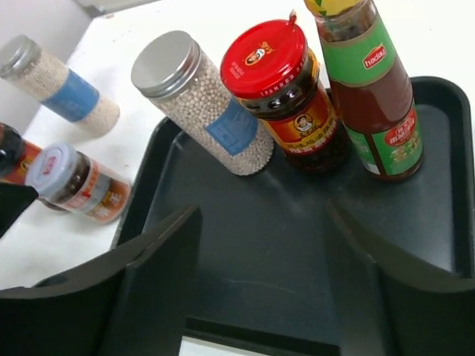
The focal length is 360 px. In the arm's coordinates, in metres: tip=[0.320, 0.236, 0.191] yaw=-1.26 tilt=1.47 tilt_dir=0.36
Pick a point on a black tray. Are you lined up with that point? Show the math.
Black tray: at (262, 301)
Going straight down, the gripper lands at: (362, 298)
Offset right in the image ~ -0.084 m
Offset up in the image ~ 0.006 m
Image right, in the arm's axes = (cos(yaw), sin(yaw)) = (cos(-1.26), sin(-1.26)) = (0.306, -0.952)
Image up, in the arm's axes = (-sin(yaw), cos(yaw)) = (0.952, 0.306)
Move = offset right * image right + offset up * image up = -0.084 * (0.306, -0.952) + 0.006 * (0.952, 0.306) = (-0.020, 0.082) m
Goal = tip + move = (0.320, 0.236) + (-0.020, 0.082) = (0.300, 0.318) m
Distance to move = sqrt((-0.020)**2 + 0.082**2) = 0.084 m
Lined up (within 0.02 m)? 0.084 >= 0.02, so no
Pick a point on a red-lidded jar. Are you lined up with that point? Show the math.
Red-lidded jar: at (269, 68)
Going straight down, the gripper lands at: (362, 298)
Offset right in the image ~ -0.009 m
Offset up in the image ~ 0.117 m
Image right, in the arm's axes = (cos(yaw), sin(yaw)) = (cos(-1.26), sin(-1.26)) = (0.306, -0.952)
Image up, in the arm's axes = (-sin(yaw), cos(yaw)) = (0.952, 0.306)
Move = offset right * image right + offset up * image up = -0.009 * (0.306, -0.952) + 0.117 * (0.952, 0.306) = (0.109, 0.044) m
Goal = tip + move = (0.320, 0.236) + (0.109, 0.044) = (0.429, 0.280) m
Distance to move = sqrt(0.109**2 + 0.044**2) = 0.118 m
Lined up (within 0.02 m)? 0.118 >= 0.02, so no
